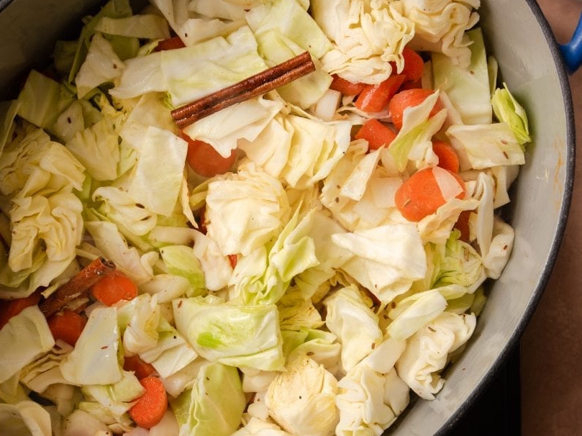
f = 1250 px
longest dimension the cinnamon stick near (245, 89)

Around 7.0 cm

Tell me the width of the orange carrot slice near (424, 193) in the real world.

Around 2.0 cm

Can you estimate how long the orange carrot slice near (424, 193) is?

Around 3.1 cm

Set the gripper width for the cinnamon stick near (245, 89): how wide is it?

Around 0.9 cm

